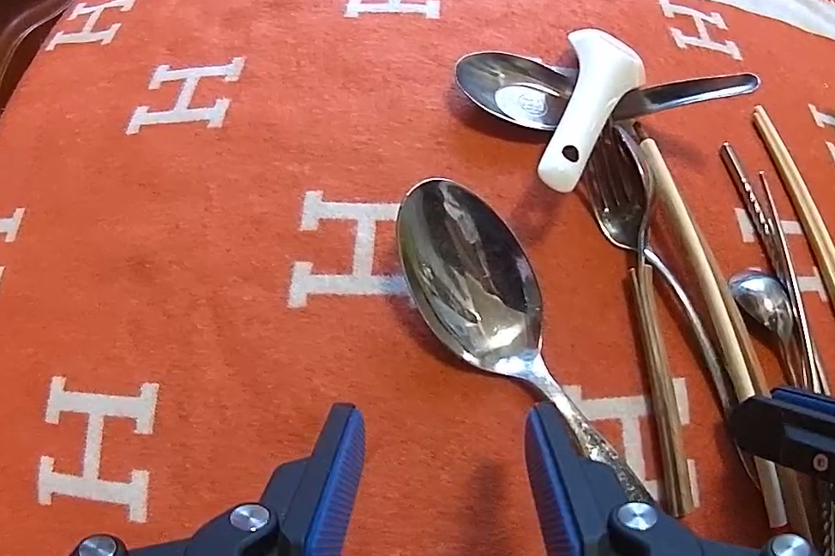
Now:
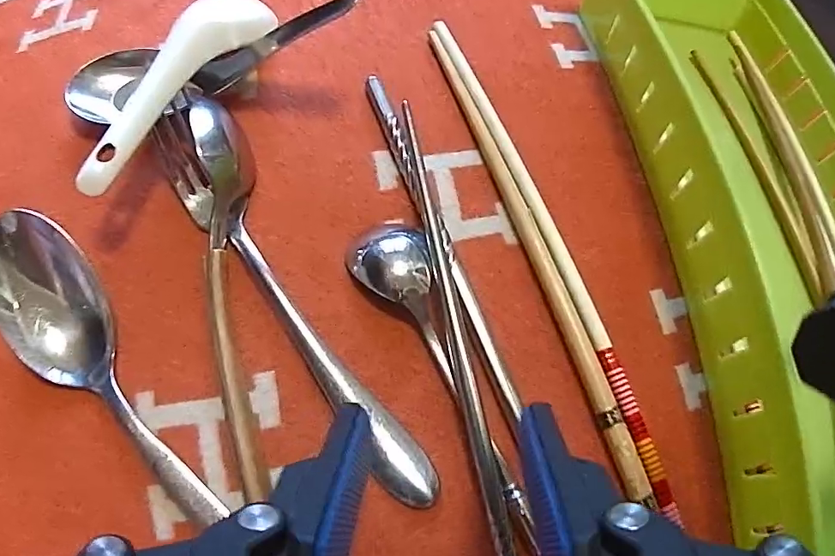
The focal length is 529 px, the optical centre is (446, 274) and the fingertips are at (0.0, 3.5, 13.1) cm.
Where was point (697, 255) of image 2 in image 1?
out of view
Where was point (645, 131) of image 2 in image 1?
out of view
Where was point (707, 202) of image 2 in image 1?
out of view
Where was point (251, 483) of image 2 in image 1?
[673, 471]
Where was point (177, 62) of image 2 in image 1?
[606, 89]
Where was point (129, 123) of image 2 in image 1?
[583, 132]
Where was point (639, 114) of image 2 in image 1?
out of view
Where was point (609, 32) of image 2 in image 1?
out of view
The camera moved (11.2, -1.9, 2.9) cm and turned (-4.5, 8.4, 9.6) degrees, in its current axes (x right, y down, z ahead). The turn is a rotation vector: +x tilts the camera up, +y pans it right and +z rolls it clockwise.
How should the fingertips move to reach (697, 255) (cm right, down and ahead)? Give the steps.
Same point in image 1: out of view, so can't triangulate
Estimated depth ≈ 16.9 cm
Right of the camera ≈ 8.7 cm
Down from the camera ≈ -0.6 cm
From the fingertips = (right, down, depth) - fingertips = (8.7, -0.6, 16.9) - (0.0, 3.5, 13.1) = (8.7, -4.1, 3.8) cm
Would the fingertips close on that exact spot? no
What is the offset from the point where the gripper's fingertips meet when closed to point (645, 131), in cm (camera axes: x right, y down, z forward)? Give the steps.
Same point in image 1: out of view, so can't triangulate
Estimated depth ≈ 19.5 cm
Right of the camera ≈ 7.9 cm
Down from the camera ≈ -5.7 cm
From the fingertips = (right, down, depth) - fingertips = (7.9, -5.7, 19.5) - (0.0, 3.5, 13.1) = (7.9, -9.2, 6.4) cm
Would the fingertips close on that exact spot? no
